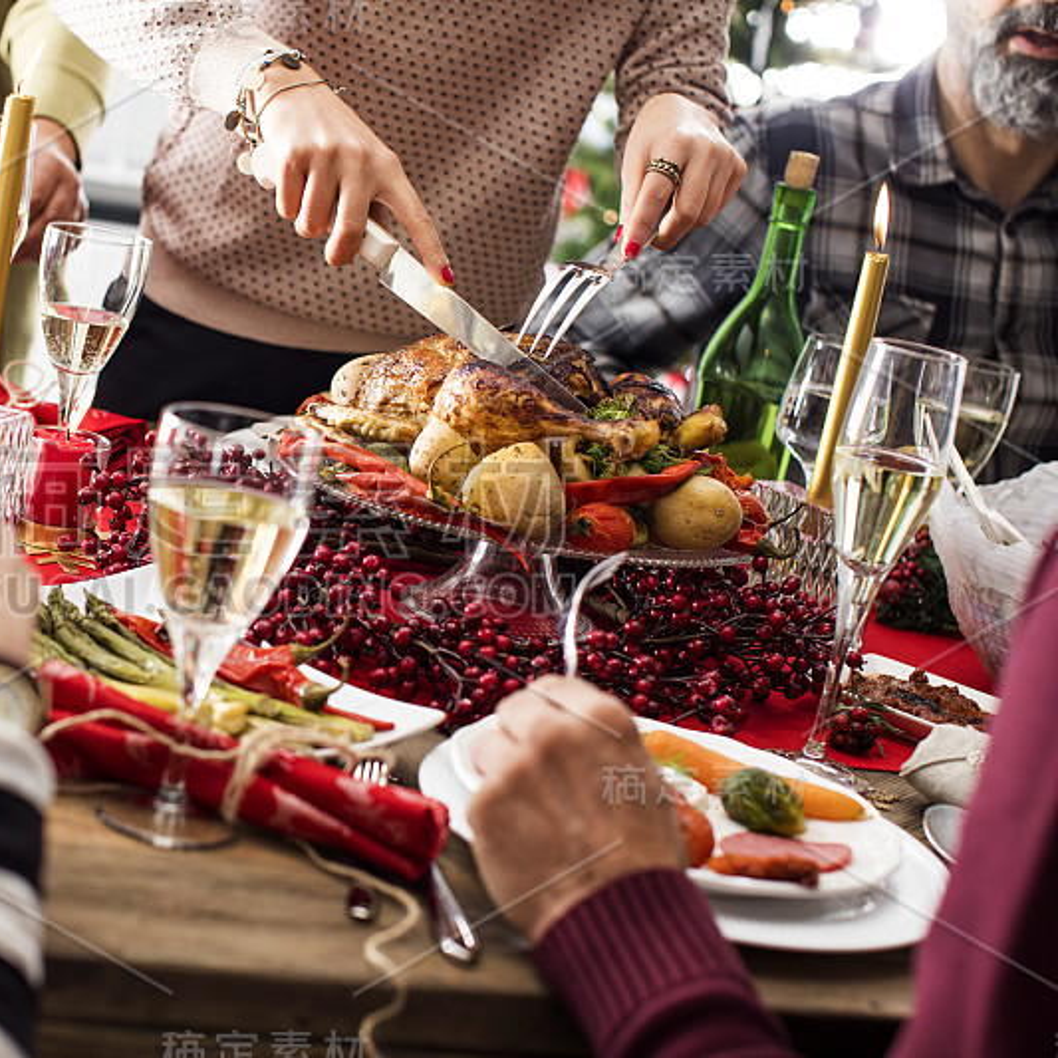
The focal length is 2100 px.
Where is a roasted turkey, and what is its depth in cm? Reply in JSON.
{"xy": [507, 399], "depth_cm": 139.3}
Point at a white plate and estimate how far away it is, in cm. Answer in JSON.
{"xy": [773, 916], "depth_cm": 101.5}
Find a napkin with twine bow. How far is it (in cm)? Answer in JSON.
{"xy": [209, 781], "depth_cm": 101.8}
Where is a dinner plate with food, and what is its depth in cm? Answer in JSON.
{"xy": [793, 868], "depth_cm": 101.6}
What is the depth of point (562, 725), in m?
1.000
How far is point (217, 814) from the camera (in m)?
1.021
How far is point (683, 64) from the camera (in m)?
1.813
